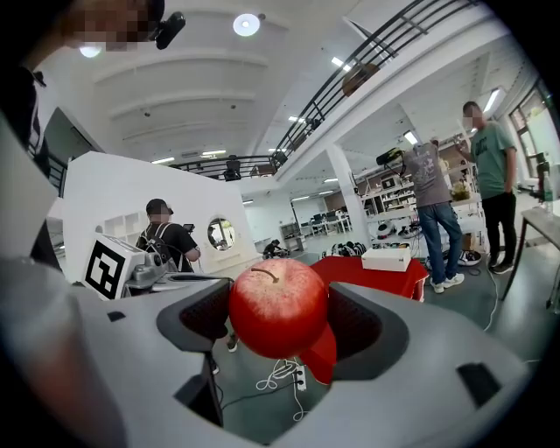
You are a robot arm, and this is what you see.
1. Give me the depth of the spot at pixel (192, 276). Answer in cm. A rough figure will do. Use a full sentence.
In camera coordinates, the spot at pixel (192, 276) has a depth of 18 centimetres.
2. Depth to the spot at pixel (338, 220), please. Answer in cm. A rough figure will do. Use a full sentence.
The spot at pixel (338, 220) lies at roughly 609 centimetres from the camera.
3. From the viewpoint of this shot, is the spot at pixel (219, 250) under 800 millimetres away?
No
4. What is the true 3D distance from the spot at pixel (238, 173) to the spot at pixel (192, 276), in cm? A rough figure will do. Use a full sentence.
In the real scene, the spot at pixel (238, 173) and the spot at pixel (192, 276) are separated by 471 centimetres, point to point.
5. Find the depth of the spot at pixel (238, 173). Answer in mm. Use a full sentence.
In camera coordinates, the spot at pixel (238, 173) has a depth of 4359 millimetres.
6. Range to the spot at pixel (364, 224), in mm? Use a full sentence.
The camera sees the spot at pixel (364, 224) at a depth of 2264 millimetres.
